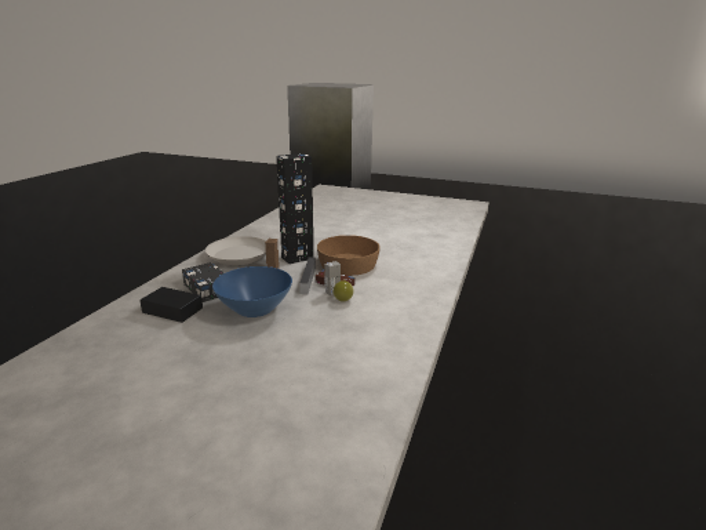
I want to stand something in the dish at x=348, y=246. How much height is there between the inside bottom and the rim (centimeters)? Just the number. 4
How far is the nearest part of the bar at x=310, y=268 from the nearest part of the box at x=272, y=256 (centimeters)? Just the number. 6
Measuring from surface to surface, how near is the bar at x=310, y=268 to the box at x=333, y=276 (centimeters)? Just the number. 3
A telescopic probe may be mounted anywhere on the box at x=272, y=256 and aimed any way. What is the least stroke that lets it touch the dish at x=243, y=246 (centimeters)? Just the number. 4
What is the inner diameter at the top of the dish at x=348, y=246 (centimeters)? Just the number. 14
